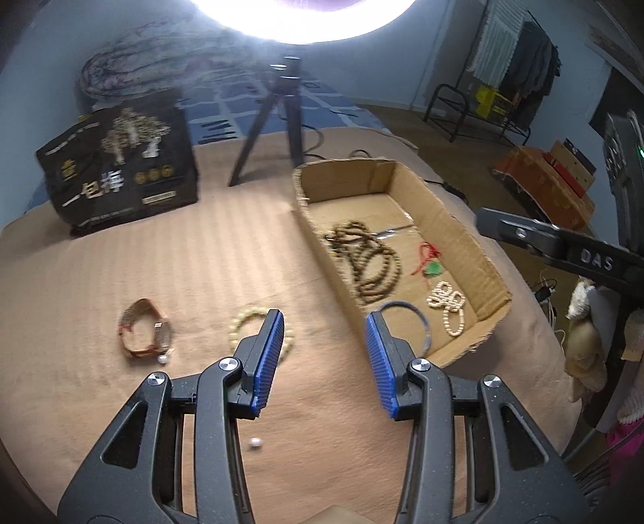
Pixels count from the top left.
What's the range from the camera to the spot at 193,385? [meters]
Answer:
Close to 0.064m.
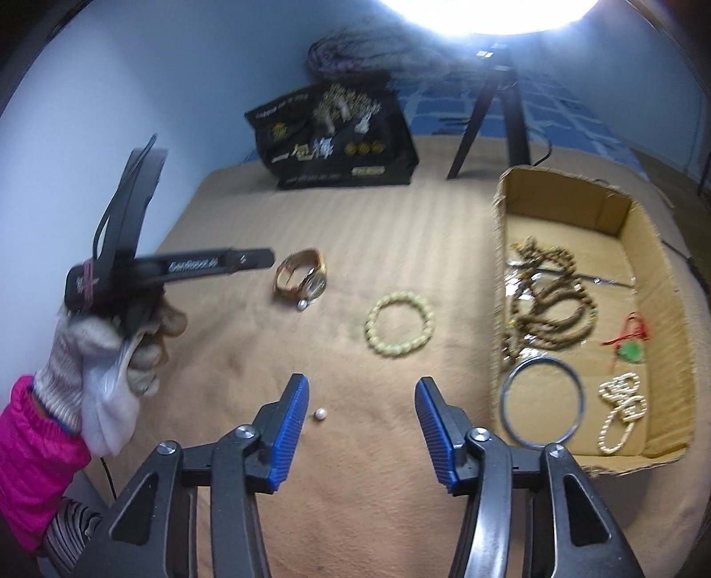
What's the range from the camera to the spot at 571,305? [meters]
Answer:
Close to 0.188m.
